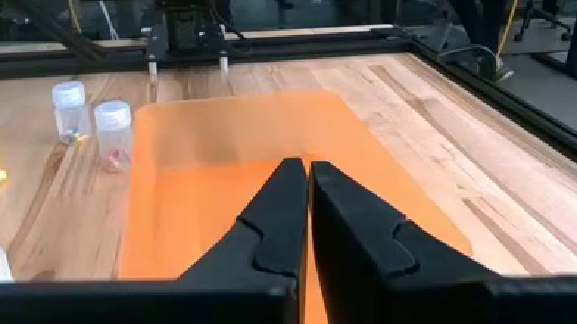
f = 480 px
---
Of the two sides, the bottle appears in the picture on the left.
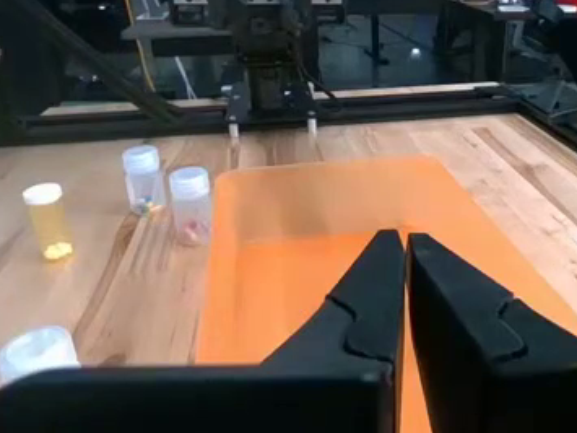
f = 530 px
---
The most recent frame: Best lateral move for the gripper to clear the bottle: right.
